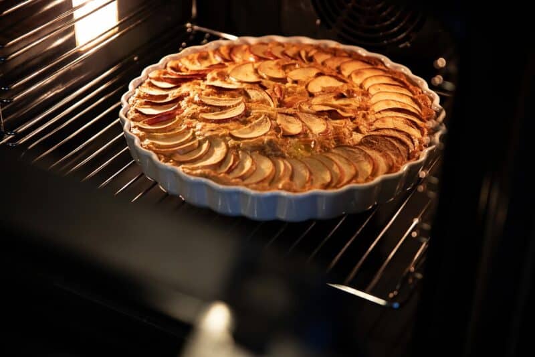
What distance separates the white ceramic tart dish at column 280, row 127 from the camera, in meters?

Looks like 1.028 meters.

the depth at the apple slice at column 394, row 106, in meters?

About 1.055 meters.

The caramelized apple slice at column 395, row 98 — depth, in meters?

1.070 meters, roughly.

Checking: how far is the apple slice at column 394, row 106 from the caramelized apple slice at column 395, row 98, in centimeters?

Best guess: 1.7 centimeters.

